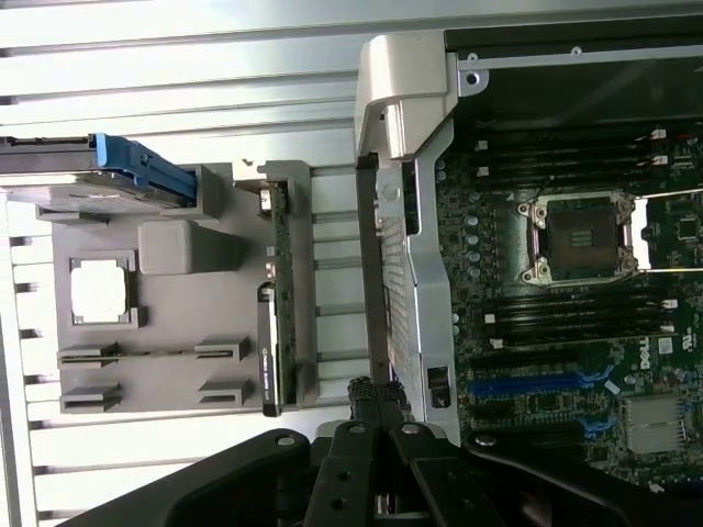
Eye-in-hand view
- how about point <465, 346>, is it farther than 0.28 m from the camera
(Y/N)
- Y
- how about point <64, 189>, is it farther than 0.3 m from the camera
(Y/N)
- N
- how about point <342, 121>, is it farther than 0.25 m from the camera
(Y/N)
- Y
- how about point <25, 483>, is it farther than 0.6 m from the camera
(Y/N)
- N
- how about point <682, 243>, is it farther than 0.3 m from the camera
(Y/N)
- Y
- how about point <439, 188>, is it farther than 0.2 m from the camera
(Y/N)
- Y
